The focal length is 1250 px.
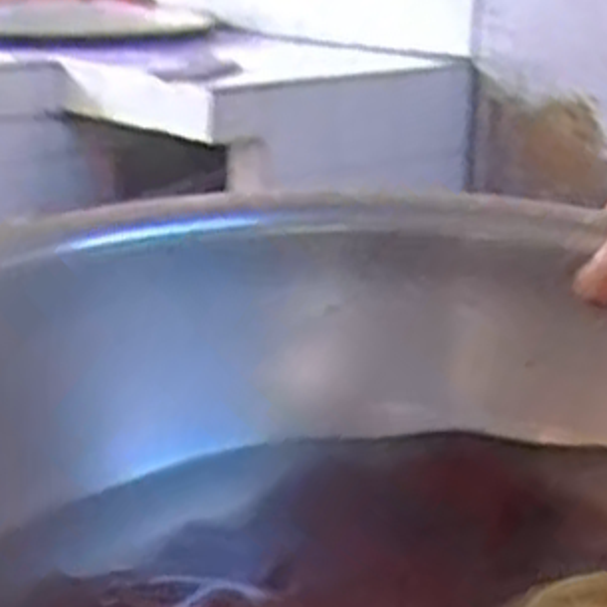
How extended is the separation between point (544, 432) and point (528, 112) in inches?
81.67

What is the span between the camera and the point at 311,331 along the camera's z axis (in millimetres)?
479

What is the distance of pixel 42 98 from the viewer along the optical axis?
2.383m

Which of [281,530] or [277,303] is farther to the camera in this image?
[277,303]

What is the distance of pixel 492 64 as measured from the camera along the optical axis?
2.532 metres

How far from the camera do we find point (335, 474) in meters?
0.457

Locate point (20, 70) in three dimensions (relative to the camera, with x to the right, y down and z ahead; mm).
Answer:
(-519, -424, 2392)

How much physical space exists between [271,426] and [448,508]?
0.246ft

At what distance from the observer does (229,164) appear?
2254 mm

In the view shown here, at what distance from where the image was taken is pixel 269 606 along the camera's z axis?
1.178ft

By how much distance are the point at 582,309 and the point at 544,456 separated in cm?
5.8

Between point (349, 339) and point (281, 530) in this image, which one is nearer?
point (281, 530)

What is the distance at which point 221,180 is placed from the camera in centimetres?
226.2

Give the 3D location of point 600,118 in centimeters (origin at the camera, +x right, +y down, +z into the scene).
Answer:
(56.3, -34.9, 240.2)

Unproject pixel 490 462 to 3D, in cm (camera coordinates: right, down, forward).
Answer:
(7.1, 6.0, 47.0)

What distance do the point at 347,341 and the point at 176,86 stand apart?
1.671m

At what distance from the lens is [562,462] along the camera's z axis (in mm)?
468

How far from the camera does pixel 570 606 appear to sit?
0.358 meters

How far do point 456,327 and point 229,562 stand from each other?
0.423ft

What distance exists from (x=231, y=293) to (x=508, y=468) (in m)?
0.123
